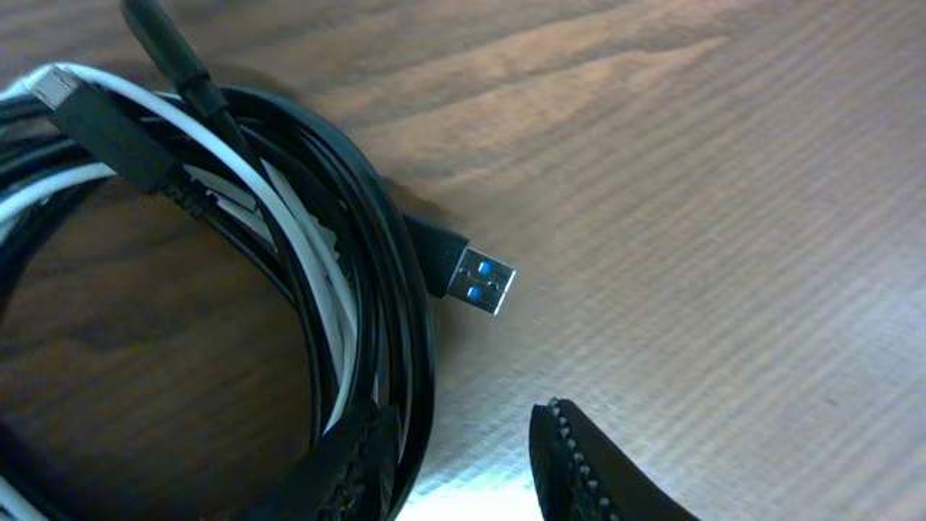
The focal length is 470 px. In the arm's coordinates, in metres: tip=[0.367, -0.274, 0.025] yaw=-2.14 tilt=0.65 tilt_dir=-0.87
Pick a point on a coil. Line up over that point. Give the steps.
Coil: pixel (413, 362)
Where the gripper would land: (436, 405)
Offset right in the picture ≈ -0.009 m
Offset up in the picture ≈ 0.013 m
Picture right, in the arm's axes = (cos(yaw), sin(yaw)) = (cos(-2.14), sin(-2.14)) = (-0.539, -0.842)
Picture up, in the arm's axes = (-sin(yaw), cos(yaw)) = (0.842, -0.539)
Move = offset right · picture right + offset up · picture up = -0.009 · (-0.539, -0.842) + 0.013 · (0.842, -0.539) = (0.016, 0.001) m
New position = tip + move = (0.367, -0.274) + (0.016, 0.001) = (0.383, -0.273) m
Distance to move = √(0.016² + 0.001²) = 0.016 m
Lined up to begin with (within 0.02 m)? 0.016 < 0.02, so yes
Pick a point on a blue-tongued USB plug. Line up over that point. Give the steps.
Blue-tongued USB plug: pixel (482, 280)
Where the gripper would land: (436, 405)
Offset right in the picture ≈ 0.010 m
Offset up in the picture ≈ 0.033 m
Picture right, in the arm's axes = (cos(yaw), sin(yaw)) = (cos(-2.14), sin(-2.14)) = (-0.539, -0.842)
Picture up, in the arm's axes = (-sin(yaw), cos(yaw)) = (0.842, -0.539)
Move = offset right · picture right + offset up · picture up = 0.010 · (-0.539, -0.842) + 0.033 · (0.842, -0.539) = (0.022, -0.026) m
New position = tip + move = (0.367, -0.274) + (0.022, -0.026) = (0.389, -0.300) m
Distance to move = √(0.022² + (-0.026)²) = 0.034 m
Lined up to begin with (within 0.02 m)? 0.034 ≥ 0.02, so no
